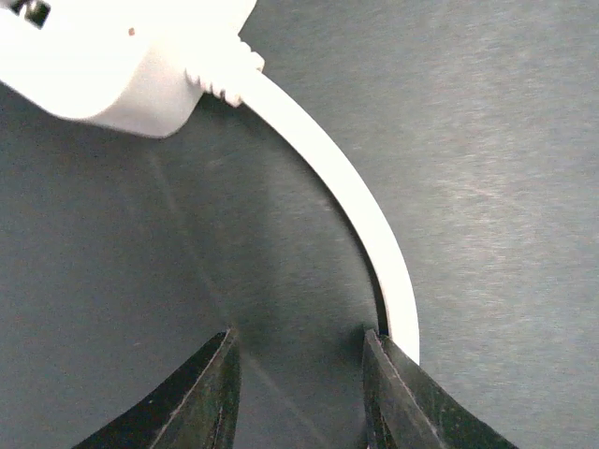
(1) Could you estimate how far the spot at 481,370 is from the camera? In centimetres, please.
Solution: About 9.6 cm
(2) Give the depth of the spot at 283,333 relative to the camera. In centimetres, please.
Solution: About 9.7 cm
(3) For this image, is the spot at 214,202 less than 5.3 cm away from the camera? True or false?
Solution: False
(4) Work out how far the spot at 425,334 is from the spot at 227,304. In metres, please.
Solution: About 0.052 m
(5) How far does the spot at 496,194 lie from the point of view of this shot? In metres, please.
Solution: About 0.088 m
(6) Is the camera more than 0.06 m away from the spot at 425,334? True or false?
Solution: True
